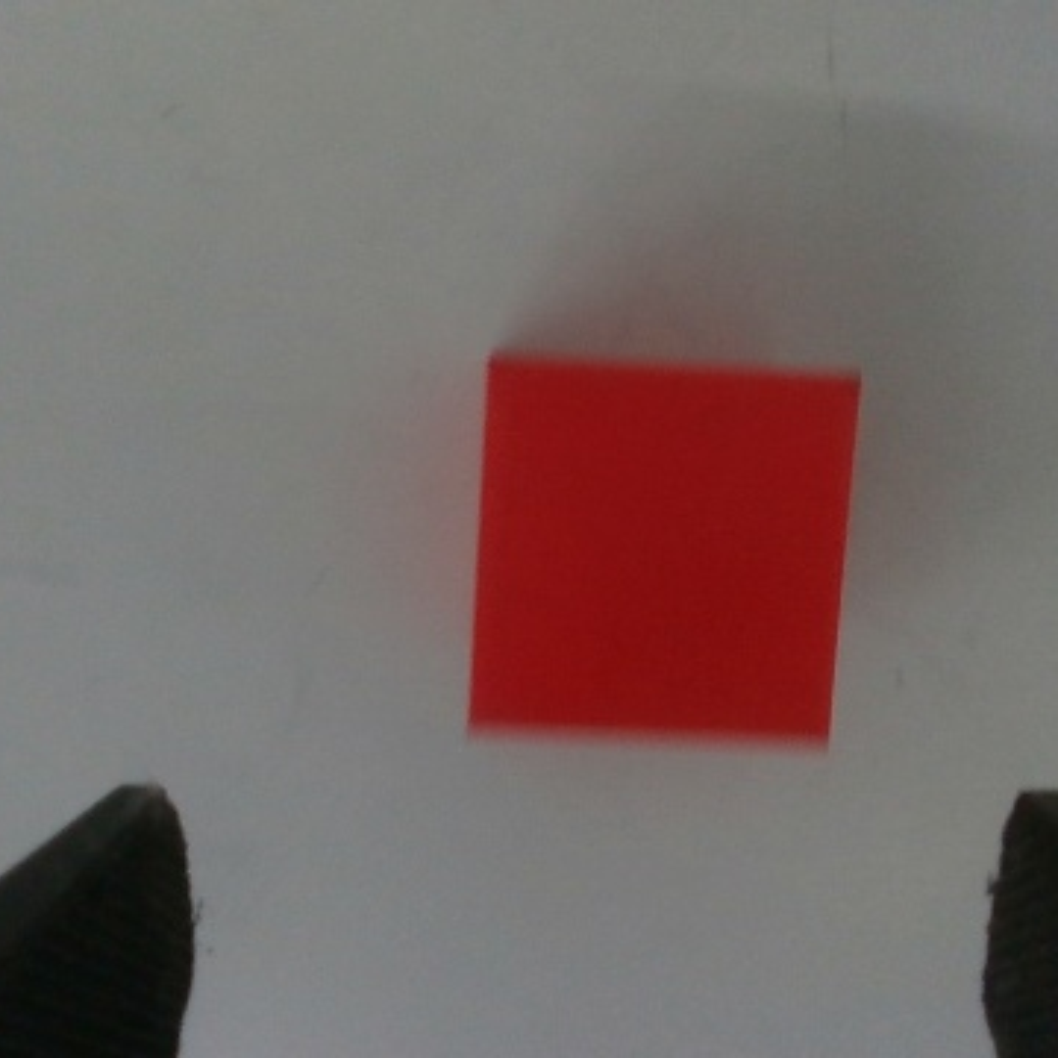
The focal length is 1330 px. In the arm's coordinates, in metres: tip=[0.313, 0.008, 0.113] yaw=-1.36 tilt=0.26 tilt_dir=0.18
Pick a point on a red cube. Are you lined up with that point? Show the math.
Red cube: pixel (662, 524)
Spot straight below the gripper: (571, 726)
Error right in the image ~ 0.012 m
Error up in the image ~ 0.027 m
Image right, in the arm's axes = (cos(yaw), sin(yaw)) = (cos(-1.36), sin(-1.36)) = (0.209, -0.978)
Image up, in the arm's axes = (-sin(yaw), cos(yaw)) = (0.978, 0.209)
Move = error right * image right + error up * image up = 0.012 * (0.209, -0.978) + 0.027 * (0.978, 0.209) = (0.029, -0.006) m
New position = tip + move = (0.313, 0.008) + (0.029, -0.006) = (0.342, 0.002) m
Distance to move = sqrt(0.029**2 + (-0.006)**2) = 0.030 m
Lined up (within 0.02 m)? 0.030 >= 0.02, so no
